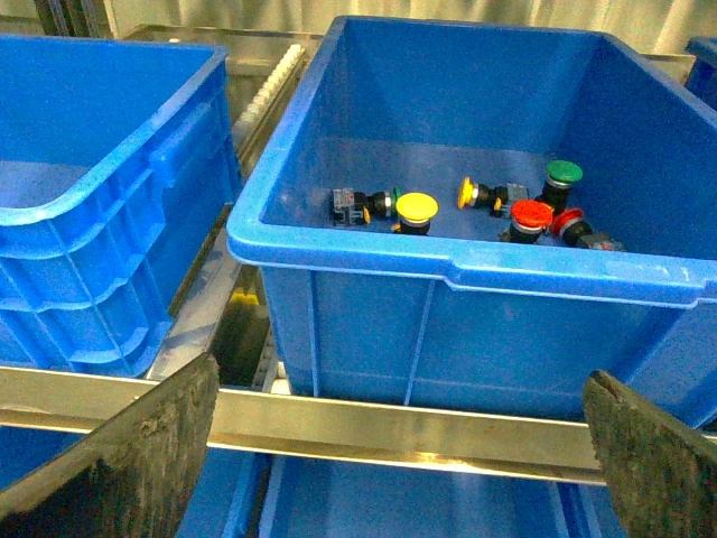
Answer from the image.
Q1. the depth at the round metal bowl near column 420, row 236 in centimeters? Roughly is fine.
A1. round metal bowl not found

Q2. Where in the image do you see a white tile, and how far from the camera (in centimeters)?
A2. not in view

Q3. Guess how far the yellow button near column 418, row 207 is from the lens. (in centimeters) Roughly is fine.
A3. 44 centimetres

